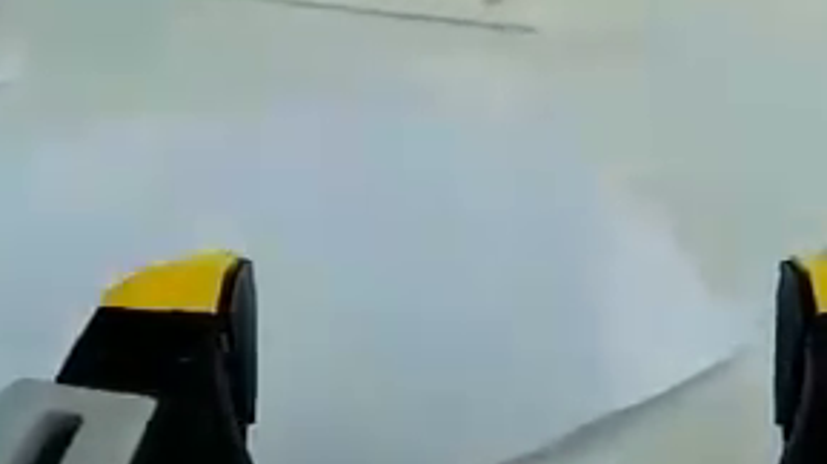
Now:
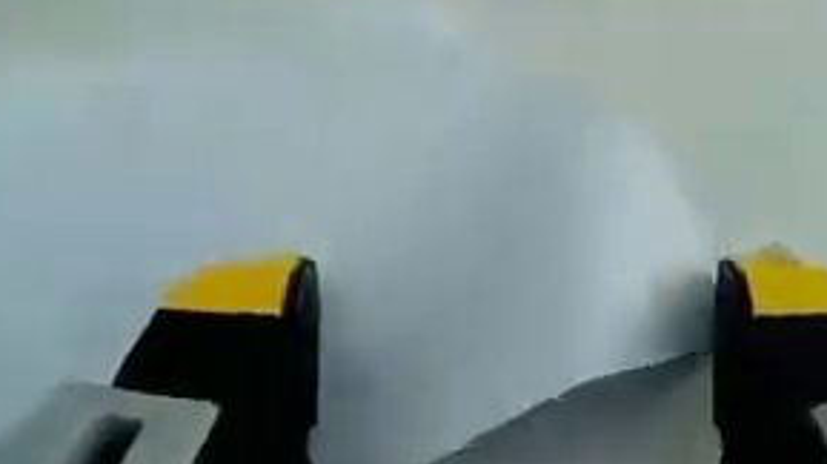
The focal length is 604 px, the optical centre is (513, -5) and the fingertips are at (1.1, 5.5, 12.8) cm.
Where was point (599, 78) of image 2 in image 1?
[645, 140]
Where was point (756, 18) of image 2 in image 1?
[791, 79]
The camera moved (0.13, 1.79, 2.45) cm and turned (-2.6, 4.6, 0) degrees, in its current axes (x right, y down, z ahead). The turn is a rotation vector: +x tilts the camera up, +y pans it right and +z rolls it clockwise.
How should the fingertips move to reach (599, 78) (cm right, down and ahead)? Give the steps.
Same point in image 1: (645, 140)
Lens distortion: too large to triangulate
Depth by eye ~ 20.2 cm
Right of the camera = (x - centre x) * depth / focal length = (599 - 513) * 20.2 / 604 = 2.9 cm
Down from the camera = (y - centre y) * depth / focal length = (78 - (-5)) * 20.2 / 604 = 2.8 cm
From the fingertips = (right, down, depth) - fingertips = (2.9, 2.8, 20.2) - (1.1, 5.5, 12.8) = (1.8, -2.7, 7.4) cm
Between the fingers? no
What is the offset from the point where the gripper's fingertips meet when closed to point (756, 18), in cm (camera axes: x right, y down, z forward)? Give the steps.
Same point in image 1: (791, 79)
Lens distortion: too large to triangulate
Depth by eye ~ 24.3 cm
Right of the camera ~ 10.4 cm
Down from the camera ~ 1.0 cm
From the fingertips = (right, down, depth) - fingertips = (10.4, 1.0, 24.3) - (1.1, 5.5, 12.8) = (9.3, -4.5, 11.5) cm
Between the fingers? no
